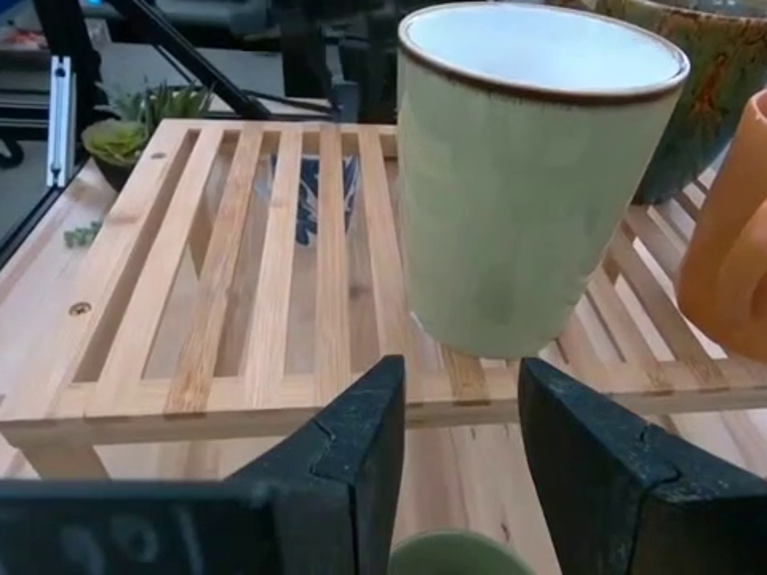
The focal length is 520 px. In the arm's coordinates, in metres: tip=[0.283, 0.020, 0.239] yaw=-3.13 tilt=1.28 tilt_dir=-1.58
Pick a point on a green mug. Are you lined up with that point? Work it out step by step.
Green mug: at (438, 551)
Spot straight below the gripper: (431, 573)
Offset right in the image: about 0.012 m
Offset up in the image: about 0.050 m
Image right, in the arm's axes = (cos(yaw), sin(yaw)) = (cos(-3.13), sin(-3.13)) = (-1.000, -0.012)
Image up, in the arm's axes = (-sin(yaw), cos(yaw)) = (0.012, -1.000)
Move = offset right * image right + offset up * image up = 0.012 * (-1.000, -0.012) + 0.050 * (0.012, -1.000) = (-0.011, -0.050) m
New position = tip + move = (0.283, 0.020) + (-0.011, -0.050) = (0.272, -0.030) m
Length of the move = sqrt((-0.011)^2 + (-0.050)^2) = 0.051 m
Lined up (within 0.02 m)? 0.051 >= 0.02, so no
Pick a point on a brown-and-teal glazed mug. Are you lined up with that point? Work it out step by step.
Brown-and-teal glazed mug: at (731, 32)
Spot straight below the gripper: (431, 573)
Offset right in the image: about 0.148 m
Offset up in the image: about 0.214 m
Image right, in the arm's axes = (cos(yaw), sin(yaw)) = (cos(-3.13), sin(-3.13)) = (-1.000, -0.012)
Image up, in the arm's axes = (-sin(yaw), cos(yaw)) = (0.012, -1.000)
Move = offset right * image right + offset up * image up = 0.148 * (-1.000, -0.012) + 0.214 * (0.012, -1.000) = (-0.145, -0.216) m
New position = tip + move = (0.283, 0.020) + (-0.145, -0.216) = (0.138, -0.196) m
Length of the move = sqrt((-0.145)^2 + (-0.216)^2) = 0.260 m
Lined up (within 0.02 m)? 0.260 >= 0.02, so no
